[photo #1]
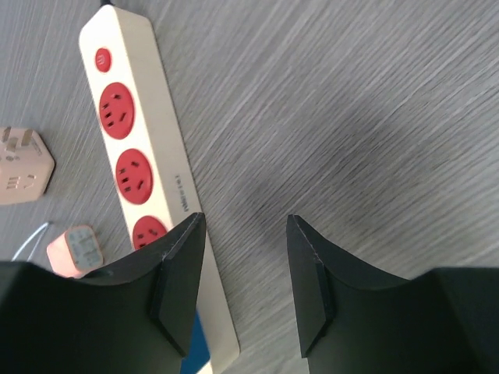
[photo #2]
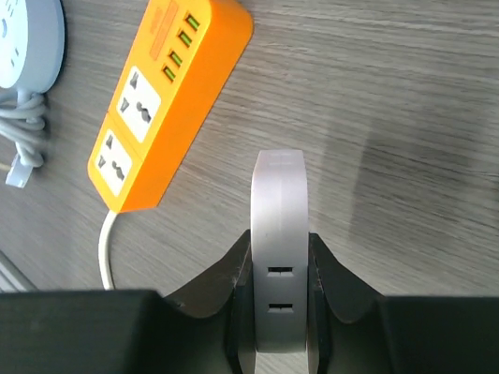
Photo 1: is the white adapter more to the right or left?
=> Left.
